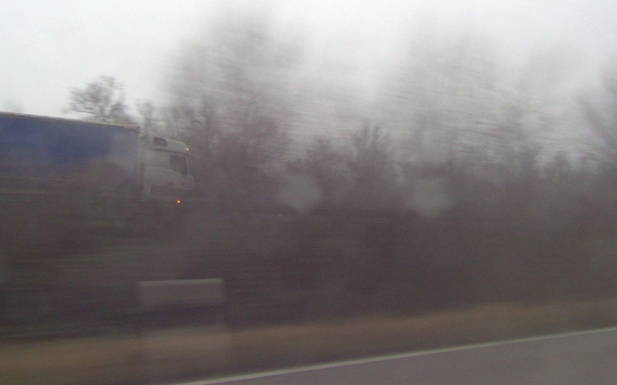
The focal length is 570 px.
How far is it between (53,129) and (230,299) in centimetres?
1576

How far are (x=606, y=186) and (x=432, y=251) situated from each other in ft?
33.3

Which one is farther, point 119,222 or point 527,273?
point 527,273

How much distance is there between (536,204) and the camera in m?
19.3

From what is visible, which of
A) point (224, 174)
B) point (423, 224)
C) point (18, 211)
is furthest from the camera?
point (423, 224)

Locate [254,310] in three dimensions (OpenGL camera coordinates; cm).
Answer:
(-108, -227, -1123)

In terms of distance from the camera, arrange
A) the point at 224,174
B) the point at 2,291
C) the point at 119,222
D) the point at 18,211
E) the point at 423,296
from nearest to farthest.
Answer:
the point at 2,291, the point at 18,211, the point at 119,222, the point at 224,174, the point at 423,296

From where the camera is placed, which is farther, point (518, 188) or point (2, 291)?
point (518, 188)

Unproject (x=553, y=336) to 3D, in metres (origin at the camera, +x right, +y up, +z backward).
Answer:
(3.49, -2.00, -8.45)

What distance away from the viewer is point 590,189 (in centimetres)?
1969

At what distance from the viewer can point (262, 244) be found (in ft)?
38.6

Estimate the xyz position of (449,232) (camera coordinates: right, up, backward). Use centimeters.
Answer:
(362, -101, -1523)

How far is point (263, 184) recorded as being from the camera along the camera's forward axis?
11.8 meters

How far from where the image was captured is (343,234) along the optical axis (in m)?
12.2

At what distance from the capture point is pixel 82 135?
23529mm

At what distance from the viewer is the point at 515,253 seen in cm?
1628

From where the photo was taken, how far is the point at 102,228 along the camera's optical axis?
12935 millimetres

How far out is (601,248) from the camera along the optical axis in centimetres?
1792

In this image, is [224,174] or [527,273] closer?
[224,174]

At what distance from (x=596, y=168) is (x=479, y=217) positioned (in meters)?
7.86

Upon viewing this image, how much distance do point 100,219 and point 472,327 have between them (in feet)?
23.9

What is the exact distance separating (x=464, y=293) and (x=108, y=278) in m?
9.48

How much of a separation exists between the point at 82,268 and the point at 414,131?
8555mm
